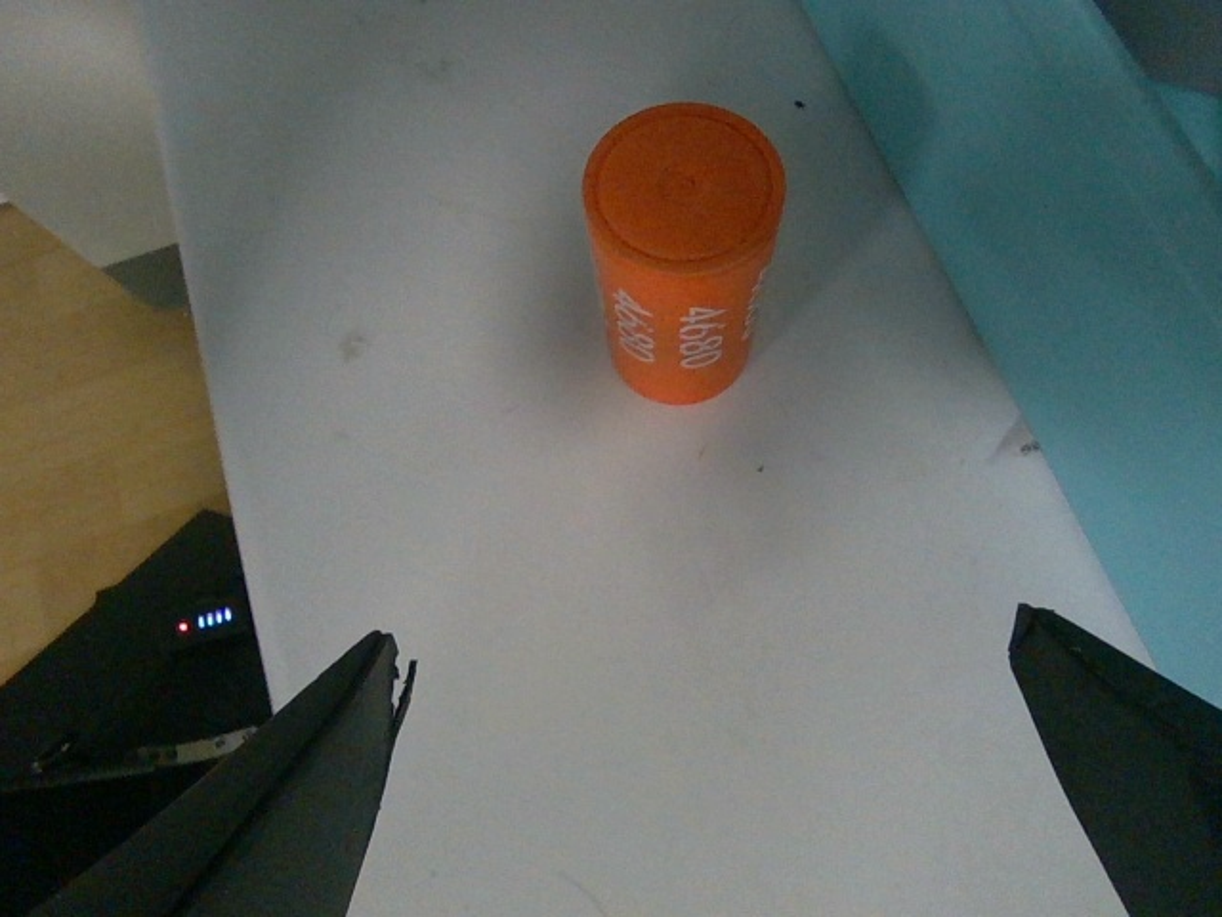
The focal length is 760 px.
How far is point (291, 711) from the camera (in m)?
0.082
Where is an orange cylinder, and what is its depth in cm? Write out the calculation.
Position in the image: (684, 180)
Endpoints: (594, 254), (772, 254)
Span in the image = 772 - 594 = 178 px
True span: about 4.0 cm
Depth = focal length * true span / span in the image = 760 * 4.0 / 178 = 17.1 cm
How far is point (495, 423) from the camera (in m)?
0.240
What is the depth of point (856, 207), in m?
0.259
